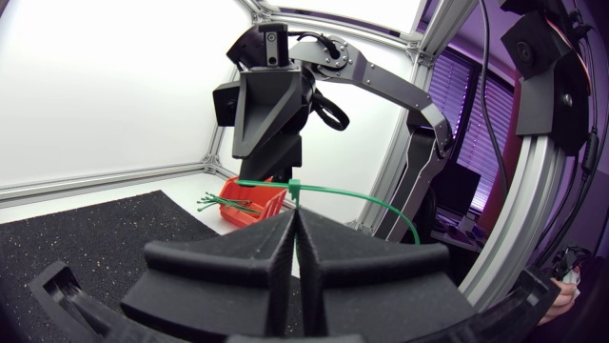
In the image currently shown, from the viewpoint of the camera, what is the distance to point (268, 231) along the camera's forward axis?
69 mm

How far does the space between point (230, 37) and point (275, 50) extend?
0.78 meters

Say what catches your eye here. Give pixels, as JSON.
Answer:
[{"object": "red box", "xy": [255, 204]}, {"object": "tie", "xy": [361, 196]}]

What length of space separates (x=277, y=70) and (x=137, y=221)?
1.616 ft

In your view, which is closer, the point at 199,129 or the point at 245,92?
the point at 245,92

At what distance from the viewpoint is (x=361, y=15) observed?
0.64 meters

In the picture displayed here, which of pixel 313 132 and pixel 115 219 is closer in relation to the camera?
pixel 115 219

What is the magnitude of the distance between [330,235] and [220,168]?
939 mm

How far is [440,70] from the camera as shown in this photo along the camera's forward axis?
6.794 ft

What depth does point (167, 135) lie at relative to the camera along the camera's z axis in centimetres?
69.5

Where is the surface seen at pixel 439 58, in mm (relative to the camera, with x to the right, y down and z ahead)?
(1793, -1205, 2059)

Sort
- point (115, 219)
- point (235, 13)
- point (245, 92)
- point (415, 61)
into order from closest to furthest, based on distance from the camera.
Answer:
point (245, 92), point (115, 219), point (415, 61), point (235, 13)

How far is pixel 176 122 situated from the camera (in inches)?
28.00

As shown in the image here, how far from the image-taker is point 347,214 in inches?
31.72

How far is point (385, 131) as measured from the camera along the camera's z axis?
29.49 inches

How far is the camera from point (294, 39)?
82.9 cm

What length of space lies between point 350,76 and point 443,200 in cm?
184.5

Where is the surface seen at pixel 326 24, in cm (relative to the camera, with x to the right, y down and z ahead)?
(12.7, -52.9, 75.3)
